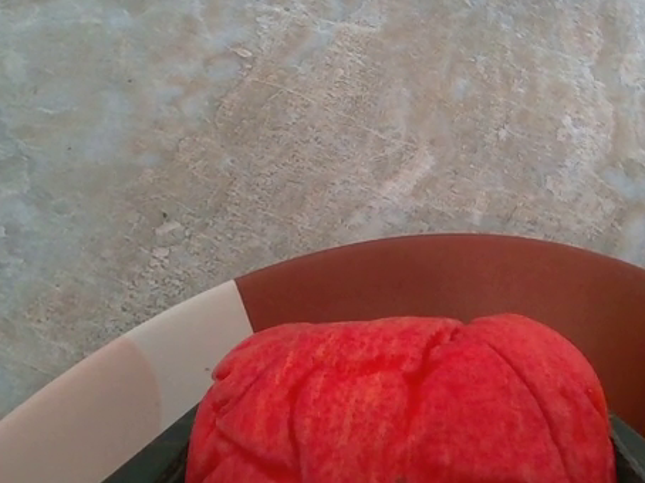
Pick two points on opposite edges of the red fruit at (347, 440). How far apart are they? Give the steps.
True size ≈ 5.5 cm
Opposite edges: (189, 440), (610, 440)
Size in pixels = 610 - 189 = 421 px
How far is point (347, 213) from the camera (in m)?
0.129
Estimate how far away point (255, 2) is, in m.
0.145
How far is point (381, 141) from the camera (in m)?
0.139
